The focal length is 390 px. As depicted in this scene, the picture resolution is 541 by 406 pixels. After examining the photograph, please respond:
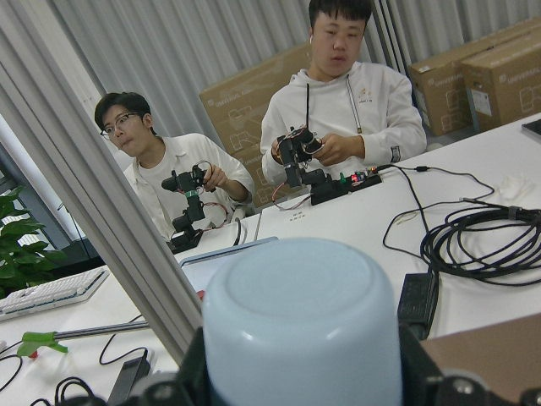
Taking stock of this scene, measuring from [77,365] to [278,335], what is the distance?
940 mm

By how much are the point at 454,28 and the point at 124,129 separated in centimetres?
260.3

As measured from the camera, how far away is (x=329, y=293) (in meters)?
0.112

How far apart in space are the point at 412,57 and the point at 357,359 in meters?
3.281

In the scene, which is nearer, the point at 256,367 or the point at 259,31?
the point at 256,367

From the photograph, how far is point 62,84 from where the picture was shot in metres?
0.359

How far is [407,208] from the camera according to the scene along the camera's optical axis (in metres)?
0.882

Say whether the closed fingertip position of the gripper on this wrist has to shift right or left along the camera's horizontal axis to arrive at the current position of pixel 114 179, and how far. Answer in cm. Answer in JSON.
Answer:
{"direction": "left", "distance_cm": 16.8}

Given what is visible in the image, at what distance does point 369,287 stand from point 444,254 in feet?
2.126

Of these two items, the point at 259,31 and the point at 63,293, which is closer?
the point at 63,293

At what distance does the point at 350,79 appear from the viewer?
135.5 cm

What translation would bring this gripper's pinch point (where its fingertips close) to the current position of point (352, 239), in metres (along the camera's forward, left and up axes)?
(0.705, -0.164, -0.023)

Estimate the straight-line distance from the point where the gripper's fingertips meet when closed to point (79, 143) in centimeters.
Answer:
30.3

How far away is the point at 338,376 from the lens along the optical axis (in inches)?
3.87

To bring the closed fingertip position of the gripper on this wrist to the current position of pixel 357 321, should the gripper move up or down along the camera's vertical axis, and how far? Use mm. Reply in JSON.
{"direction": "up", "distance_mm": 26}

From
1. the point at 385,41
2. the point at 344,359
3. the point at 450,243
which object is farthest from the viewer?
the point at 385,41

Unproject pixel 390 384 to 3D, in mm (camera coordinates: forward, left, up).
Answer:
(115, -35, -53)

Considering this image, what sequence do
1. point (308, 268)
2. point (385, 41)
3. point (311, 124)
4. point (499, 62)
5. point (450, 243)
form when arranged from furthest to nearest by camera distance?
1. point (385, 41)
2. point (499, 62)
3. point (311, 124)
4. point (450, 243)
5. point (308, 268)

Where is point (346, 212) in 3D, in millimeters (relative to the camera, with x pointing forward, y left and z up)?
(976, -183, -24)

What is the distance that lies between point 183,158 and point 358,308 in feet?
4.834

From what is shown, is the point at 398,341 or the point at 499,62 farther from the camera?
the point at 499,62

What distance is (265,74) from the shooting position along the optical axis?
2.678m

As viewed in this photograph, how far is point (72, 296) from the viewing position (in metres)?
1.145

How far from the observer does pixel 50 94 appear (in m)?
0.349

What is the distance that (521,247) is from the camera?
62.8cm

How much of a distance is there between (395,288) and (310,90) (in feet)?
2.929

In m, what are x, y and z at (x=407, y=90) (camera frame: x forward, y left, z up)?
(1.353, -0.464, 0.389)
